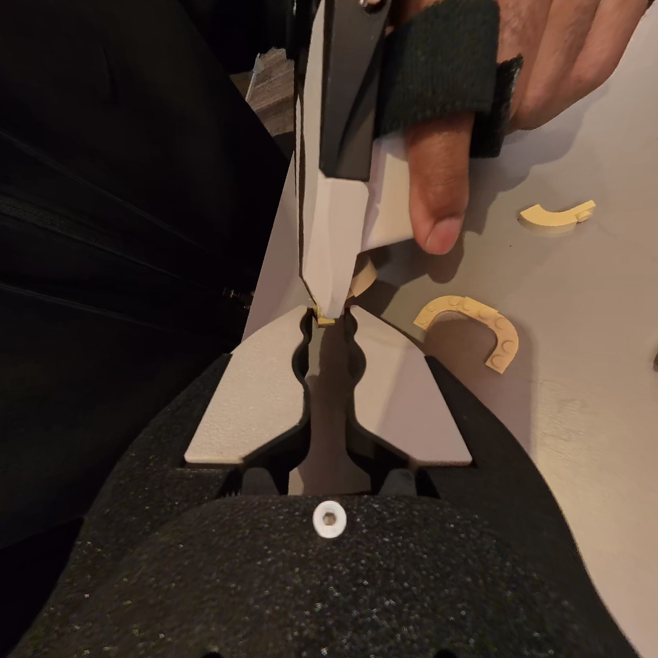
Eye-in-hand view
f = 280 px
Of point (x=653, y=70) and point (x=435, y=567), which has the smaller depth? Use a full sentence.
Answer: The nearer to the camera, of point (x=653, y=70) and point (x=435, y=567), is point (x=435, y=567).
